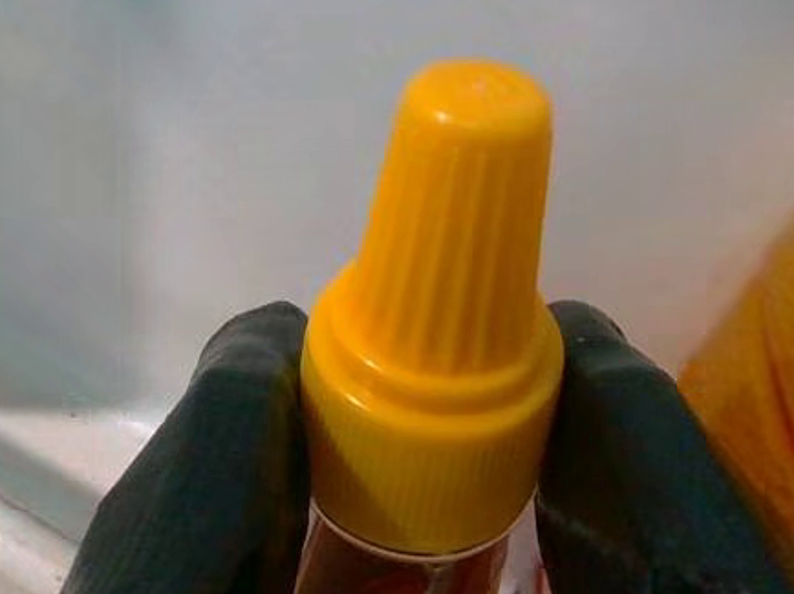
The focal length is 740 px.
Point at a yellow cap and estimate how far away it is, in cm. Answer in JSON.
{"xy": [434, 342], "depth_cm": 6.8}
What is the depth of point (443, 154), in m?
0.061
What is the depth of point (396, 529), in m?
0.075
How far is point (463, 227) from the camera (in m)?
0.061
